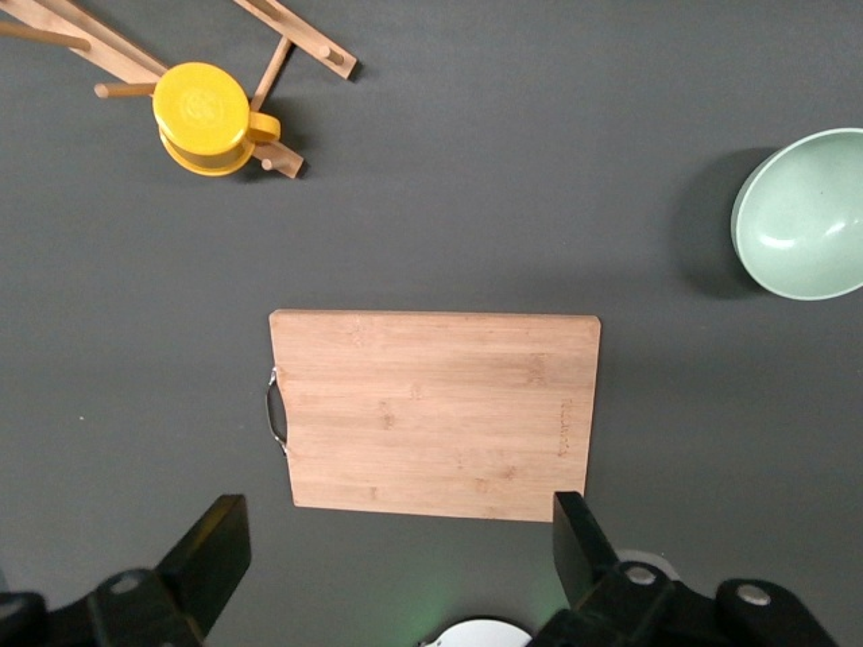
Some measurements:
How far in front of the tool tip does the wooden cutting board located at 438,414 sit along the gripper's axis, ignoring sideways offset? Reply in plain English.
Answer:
The approach-axis offset between the TCP and the wooden cutting board located at 438,414 is 0.382 metres.
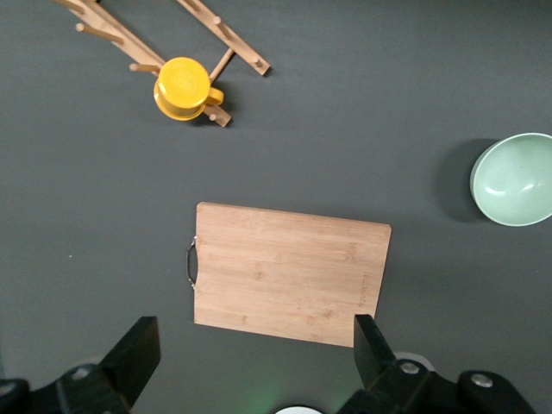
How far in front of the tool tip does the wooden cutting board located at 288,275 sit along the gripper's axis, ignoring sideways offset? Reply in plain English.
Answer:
The approach-axis offset between the TCP and the wooden cutting board located at 288,275 is 0.421 metres.
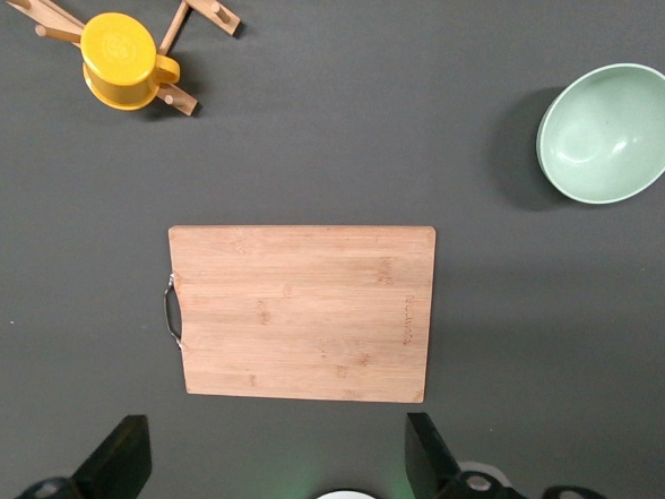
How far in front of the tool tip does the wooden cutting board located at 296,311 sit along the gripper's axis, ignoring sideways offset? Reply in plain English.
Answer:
The approach-axis offset between the TCP and the wooden cutting board located at 296,311 is 0.403 metres.
